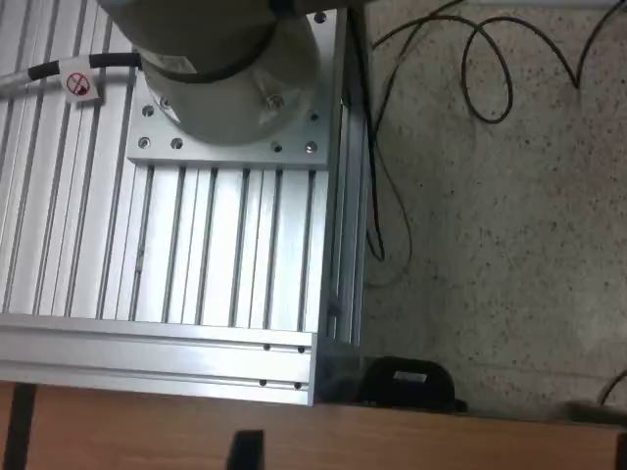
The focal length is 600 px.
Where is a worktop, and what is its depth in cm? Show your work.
Pixel: (148, 435)
Opposite edges: (32, 428), (604, 428)
Size in the image = 604 - 32 = 572 px
Real size ≈ 52.5 cm
Distance = focal length × real size / size in the image = 600 × 52.5 / 572 = 55.1 cm
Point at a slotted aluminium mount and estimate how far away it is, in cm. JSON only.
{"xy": [168, 255], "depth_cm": 53.9}
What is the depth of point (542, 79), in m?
1.353
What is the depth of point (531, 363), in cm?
123.0
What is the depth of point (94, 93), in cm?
56.9
